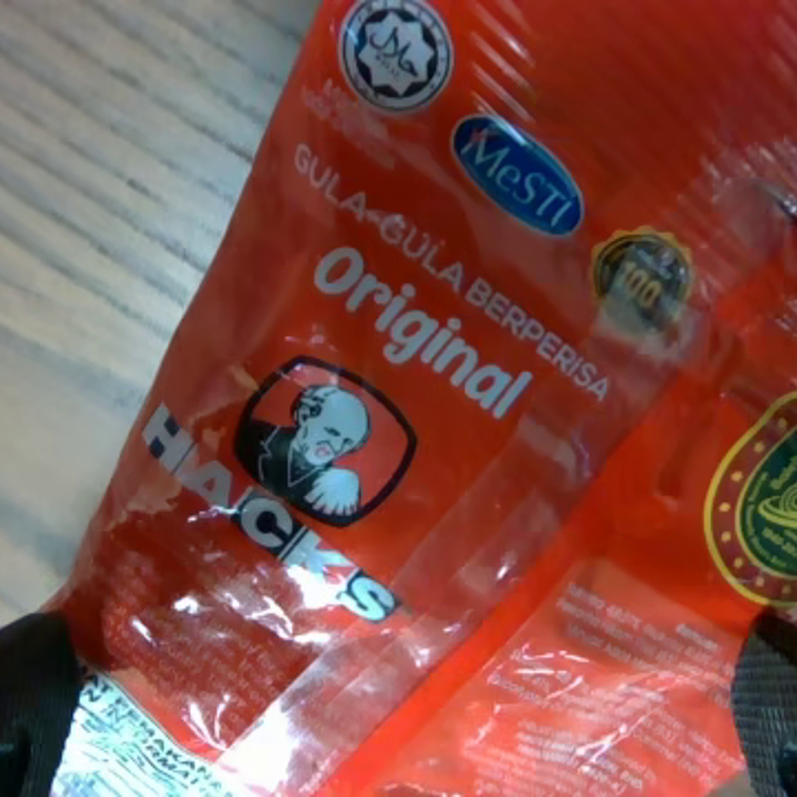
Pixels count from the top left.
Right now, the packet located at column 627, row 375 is 5 cm from the gripper tips.
